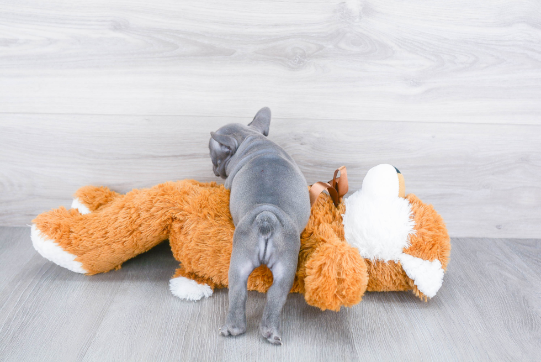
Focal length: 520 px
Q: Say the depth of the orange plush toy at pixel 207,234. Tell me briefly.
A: Around 0.68 meters.
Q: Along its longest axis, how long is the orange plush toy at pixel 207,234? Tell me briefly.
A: Somewhere around 0.55 meters.
